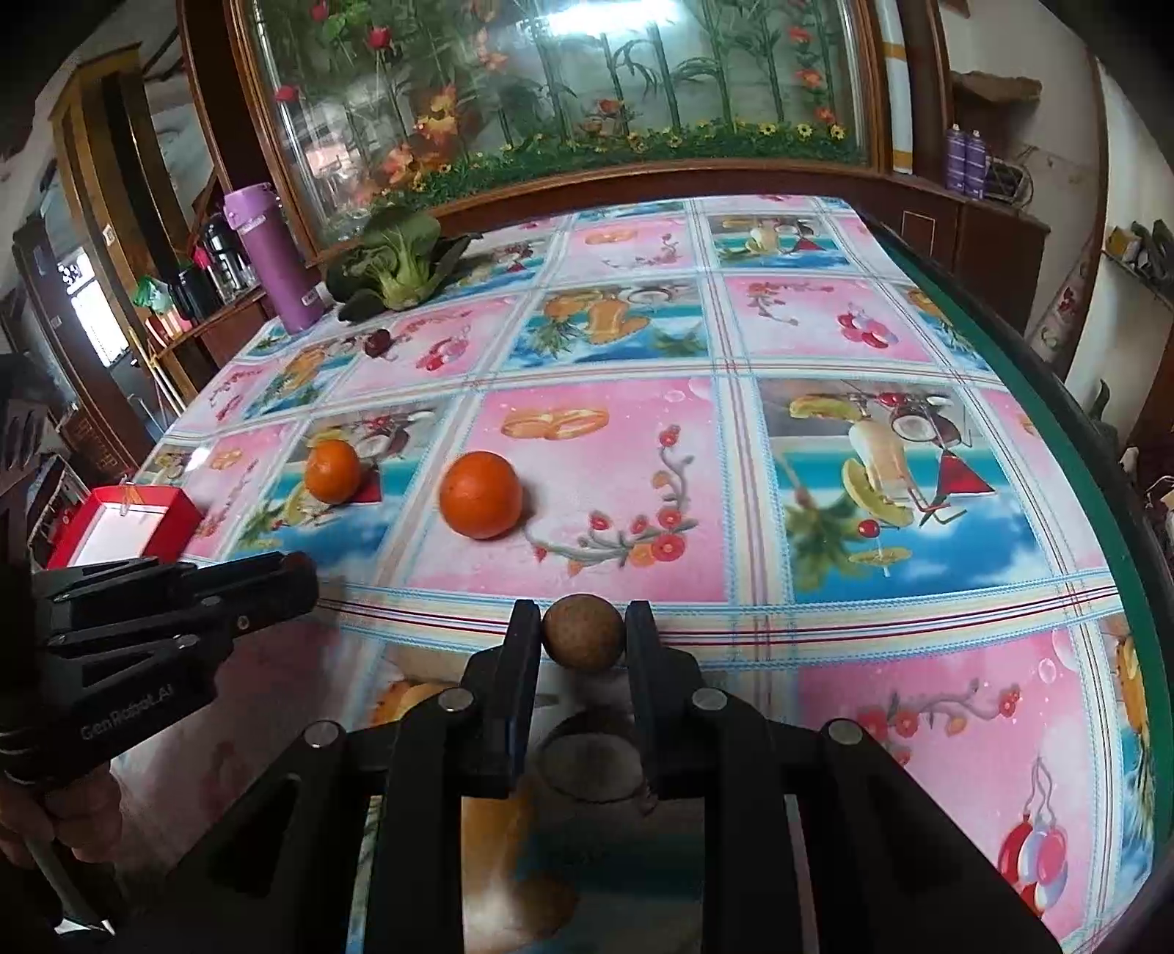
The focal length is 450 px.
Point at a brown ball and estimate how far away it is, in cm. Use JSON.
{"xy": [580, 627], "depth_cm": 11.1}
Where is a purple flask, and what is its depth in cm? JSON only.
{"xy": [250, 210], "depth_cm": 34.8}
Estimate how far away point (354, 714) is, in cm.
13.3
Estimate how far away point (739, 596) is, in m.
0.140
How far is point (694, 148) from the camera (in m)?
0.927
